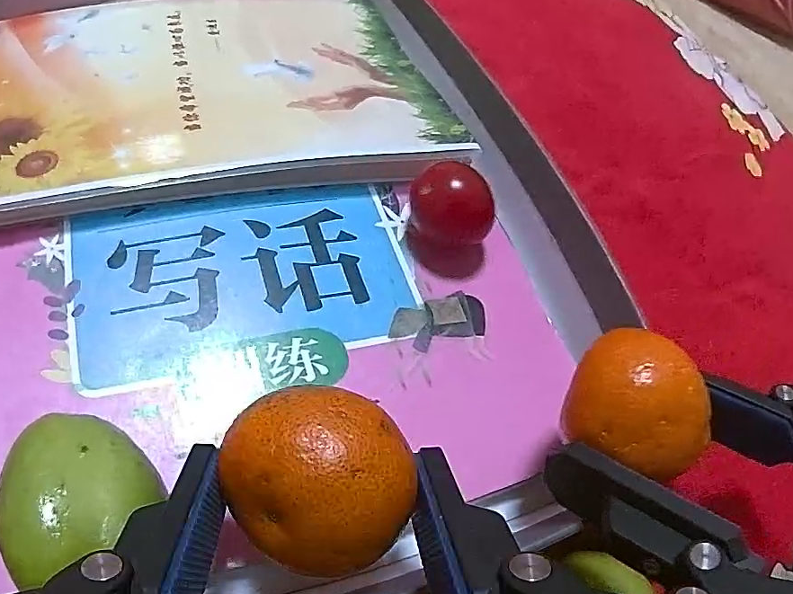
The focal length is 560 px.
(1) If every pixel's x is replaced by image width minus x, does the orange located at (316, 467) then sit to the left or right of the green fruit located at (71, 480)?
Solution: left
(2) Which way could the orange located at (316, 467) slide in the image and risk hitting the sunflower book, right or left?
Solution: left
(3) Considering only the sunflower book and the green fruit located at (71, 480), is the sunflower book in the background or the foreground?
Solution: the background
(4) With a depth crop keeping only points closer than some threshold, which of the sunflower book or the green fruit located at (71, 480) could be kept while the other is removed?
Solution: the green fruit
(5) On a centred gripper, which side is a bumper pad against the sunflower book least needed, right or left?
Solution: right
